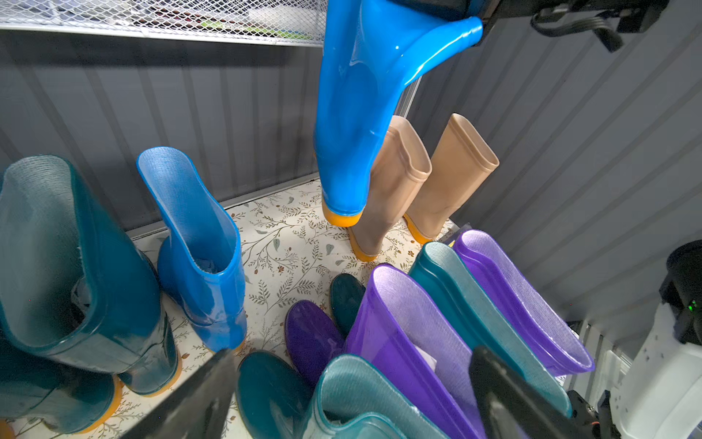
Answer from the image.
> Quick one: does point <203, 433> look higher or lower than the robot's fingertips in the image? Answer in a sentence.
Point <203, 433> is lower in the image.
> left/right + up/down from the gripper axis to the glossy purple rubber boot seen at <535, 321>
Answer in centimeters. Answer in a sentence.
Aligning the claw with the glossy purple rubber boot seen at <535, 321> in gripper coordinates takes 18.4cm to the right and 10.8cm down.
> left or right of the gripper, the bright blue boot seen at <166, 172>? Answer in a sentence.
In the photo, the bright blue boot seen at <166, 172> is found to the left of the gripper.
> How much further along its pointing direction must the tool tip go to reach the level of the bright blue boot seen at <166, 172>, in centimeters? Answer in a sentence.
The bright blue boot seen at <166, 172> lies ahead of the gripper tips, along the gripper axis, by 19.8cm.
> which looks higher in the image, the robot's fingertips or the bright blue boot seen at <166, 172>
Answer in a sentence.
The bright blue boot seen at <166, 172> is higher in the image.
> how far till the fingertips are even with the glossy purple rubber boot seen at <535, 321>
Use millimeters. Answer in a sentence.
The forward offset of the glossy purple rubber boot seen at <535, 321> from the gripper's fingertips along the gripper's pointing direction is 113mm.
